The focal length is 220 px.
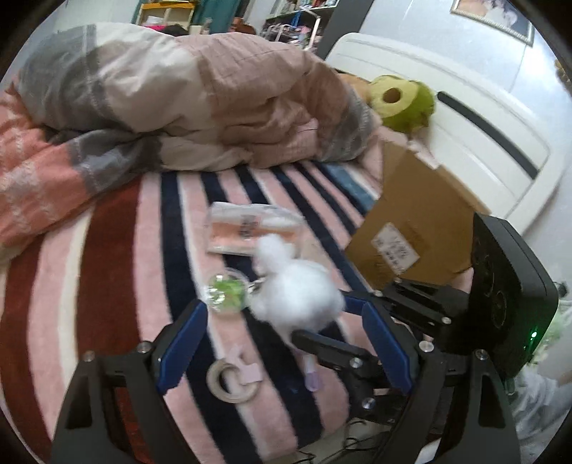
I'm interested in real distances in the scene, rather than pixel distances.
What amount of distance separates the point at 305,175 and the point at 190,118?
0.260 m

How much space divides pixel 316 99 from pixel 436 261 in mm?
408

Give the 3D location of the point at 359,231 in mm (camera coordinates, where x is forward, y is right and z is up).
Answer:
(285, 101, 14)

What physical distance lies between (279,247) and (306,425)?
6.68 inches

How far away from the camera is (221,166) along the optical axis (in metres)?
0.367

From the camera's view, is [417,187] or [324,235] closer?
[417,187]

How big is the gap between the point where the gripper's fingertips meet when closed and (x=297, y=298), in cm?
1.2

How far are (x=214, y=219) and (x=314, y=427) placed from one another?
238 mm

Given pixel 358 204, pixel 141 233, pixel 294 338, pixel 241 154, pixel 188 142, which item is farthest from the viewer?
pixel 358 204

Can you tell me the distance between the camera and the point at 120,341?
0.449 feet

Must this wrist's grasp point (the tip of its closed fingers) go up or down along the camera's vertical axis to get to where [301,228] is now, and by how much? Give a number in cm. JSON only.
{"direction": "up", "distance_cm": 5.1}

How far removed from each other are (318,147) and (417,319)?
467mm

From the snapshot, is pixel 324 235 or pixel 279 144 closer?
pixel 324 235

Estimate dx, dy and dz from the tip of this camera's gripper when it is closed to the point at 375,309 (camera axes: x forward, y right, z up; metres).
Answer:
(-0.031, 0.045, 0.001)

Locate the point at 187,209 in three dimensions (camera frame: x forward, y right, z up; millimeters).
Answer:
(278, -134, 44)

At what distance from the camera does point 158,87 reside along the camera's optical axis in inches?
7.85

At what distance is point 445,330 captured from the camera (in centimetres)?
11.4

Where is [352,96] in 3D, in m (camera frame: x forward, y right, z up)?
(0.398, 0.152, 0.328)

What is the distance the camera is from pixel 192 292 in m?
0.202

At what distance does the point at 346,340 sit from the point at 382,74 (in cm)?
120.3

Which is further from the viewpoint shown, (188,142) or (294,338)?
(188,142)

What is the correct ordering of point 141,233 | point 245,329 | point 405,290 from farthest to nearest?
point 141,233
point 245,329
point 405,290

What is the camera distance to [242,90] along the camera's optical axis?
268 millimetres

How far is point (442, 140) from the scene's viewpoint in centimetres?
63.8

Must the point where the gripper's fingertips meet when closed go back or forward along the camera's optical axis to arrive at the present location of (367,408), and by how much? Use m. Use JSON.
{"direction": "back", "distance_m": 0.049}

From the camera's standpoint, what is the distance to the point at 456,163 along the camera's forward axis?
0.604m

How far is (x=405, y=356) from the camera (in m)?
0.065
